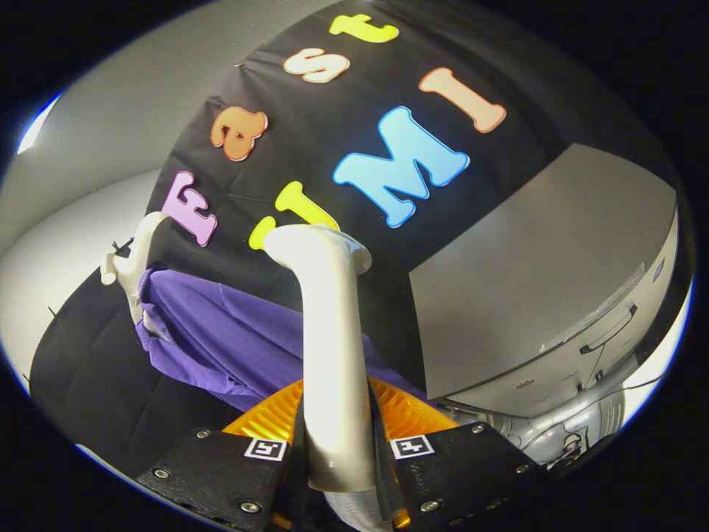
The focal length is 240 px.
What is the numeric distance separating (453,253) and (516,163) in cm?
47.0

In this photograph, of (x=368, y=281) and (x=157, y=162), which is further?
(x=157, y=162)

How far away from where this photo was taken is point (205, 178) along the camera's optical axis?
0.729 meters

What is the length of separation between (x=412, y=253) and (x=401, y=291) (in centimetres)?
16.5

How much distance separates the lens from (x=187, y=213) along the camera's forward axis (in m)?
0.792

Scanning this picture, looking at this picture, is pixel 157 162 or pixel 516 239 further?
pixel 157 162

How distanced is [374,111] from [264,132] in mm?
357

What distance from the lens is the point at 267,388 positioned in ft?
0.837

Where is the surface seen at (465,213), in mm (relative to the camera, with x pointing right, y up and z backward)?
(343, 185, -675)

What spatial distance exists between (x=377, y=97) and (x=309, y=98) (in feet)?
0.679

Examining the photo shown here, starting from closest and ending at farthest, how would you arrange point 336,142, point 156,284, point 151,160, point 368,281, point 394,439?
point 394,439 → point 156,284 → point 336,142 → point 368,281 → point 151,160

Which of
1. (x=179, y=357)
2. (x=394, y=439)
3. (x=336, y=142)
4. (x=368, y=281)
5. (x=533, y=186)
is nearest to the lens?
(x=394, y=439)

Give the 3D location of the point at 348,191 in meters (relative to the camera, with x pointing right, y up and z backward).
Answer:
(-0.014, 0.262, -0.704)

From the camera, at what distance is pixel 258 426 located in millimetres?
74

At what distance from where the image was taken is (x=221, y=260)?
0.883 meters

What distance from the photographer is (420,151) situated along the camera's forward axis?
0.613m

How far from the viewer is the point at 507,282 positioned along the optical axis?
30.2 cm

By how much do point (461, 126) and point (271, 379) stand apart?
0.816 metres

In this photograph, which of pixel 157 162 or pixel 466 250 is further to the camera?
pixel 157 162

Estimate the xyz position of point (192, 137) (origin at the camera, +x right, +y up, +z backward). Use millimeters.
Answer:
(-610, 588, -648)

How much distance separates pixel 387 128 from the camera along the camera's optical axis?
0.594 metres

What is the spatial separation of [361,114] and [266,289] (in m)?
0.798

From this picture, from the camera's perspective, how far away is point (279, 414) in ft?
0.284
